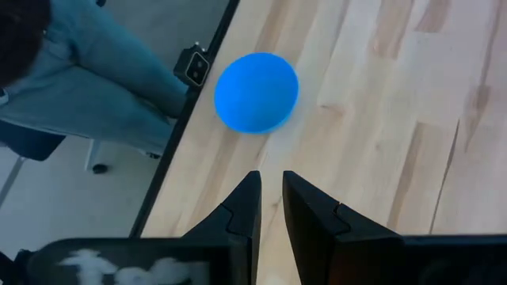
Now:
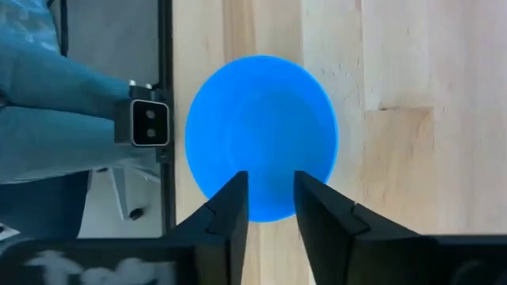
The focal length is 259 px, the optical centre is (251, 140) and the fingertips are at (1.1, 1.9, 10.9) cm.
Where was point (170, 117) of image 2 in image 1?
[207, 72]
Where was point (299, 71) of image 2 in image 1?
[290, 70]
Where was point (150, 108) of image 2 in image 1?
[201, 60]
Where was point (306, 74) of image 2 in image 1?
[293, 73]
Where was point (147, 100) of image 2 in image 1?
[201, 55]
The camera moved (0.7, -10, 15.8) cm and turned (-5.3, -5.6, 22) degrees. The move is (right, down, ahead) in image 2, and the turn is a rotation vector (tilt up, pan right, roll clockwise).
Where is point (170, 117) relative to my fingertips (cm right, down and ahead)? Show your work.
Match in image 1: (207, 72)
Lens distortion: small
Without the rotation = (207, 72) rotated by (5.3, 5.6, -22) degrees = (204, 65)
Disparity in y = 65 - 117 = -52 px
Pixels from centre = 65 - 140 = -75 px
Depth = (focal length * move down - pixels from centre * move ahead) / disparity = (259 * (-10) - (-75) * 15.8) / (-52) = (-2590 - (-1185)) / (-52) = -1405 / (-52) = 27.0 cm
Right of the camera = (x - centre x) * depth / focal length = (170 - 251) * 27.0 / 259 = -8.4 cm
Down from the camera = (y - centre y) * depth / focal length = (117 - 140) * 27.0 / 259 = -2.4 cm
Offset = (right, down, depth) - fingertips = (-8.4, -2.4, 27.0) - (1.1, 1.9, 10.9) = (-9.5, -4.3, 16.1) cm
Between the fingers? no
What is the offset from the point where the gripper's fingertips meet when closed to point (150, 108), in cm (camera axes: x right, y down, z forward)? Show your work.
Match in image 1: (201, 60)
Lens distortion: small
Without the rotation = (201, 60) rotated by (5.3, 5.6, -22) degrees = (194, 56)
Disparity in y = 56 - 108 = -52 px
Pixels from centre = 56 - 140 = -84 px
Depth = (focal length * move down - pixels from centre * move ahead) / disparity = (259 * (-10) - (-84) * 15.8) / (-52) = (-2590 - (-1327.2)) / (-52) = -1262.8 / (-52) = 24.3 cm
Right of the camera = (x - centre x) * depth / focal length = (150 - 251) * 24.3 / 259 = -9.5 cm
Down from the camera = (y - centre y) * depth / focal length = (108 - 140) * 24.3 / 259 = -3.0 cm
Offset = (right, down, depth) - fingertips = (-9.5, -3.0, 24.3) - (1.1, 1.9, 10.9) = (-10.6, -4.9, 13.4) cm
Between the fingers? no
